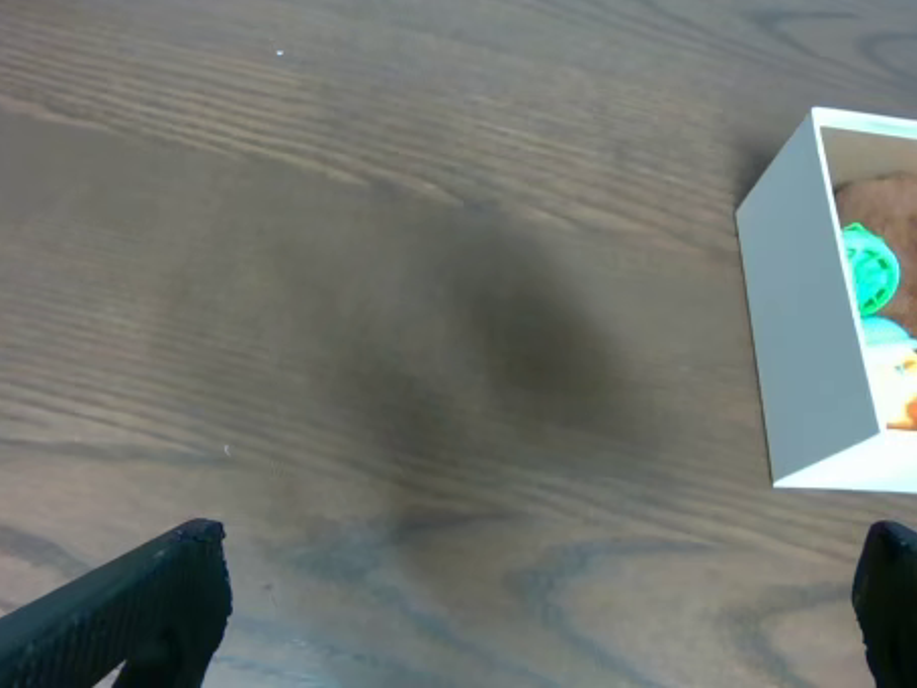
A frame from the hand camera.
The left/right displacement of the brown plush toy at (907, 209) relative to the tool tip is 8 inches to the right.
The brown plush toy at (907, 209) lies ahead of the gripper tips, along the gripper axis, by 11 inches.
Along where the gripper points, the separation between its tips and the green toy at (873, 262) is 10 inches.
I need to move sideways to line up with the green toy at (873, 262), and the move is 7 inches to the right.
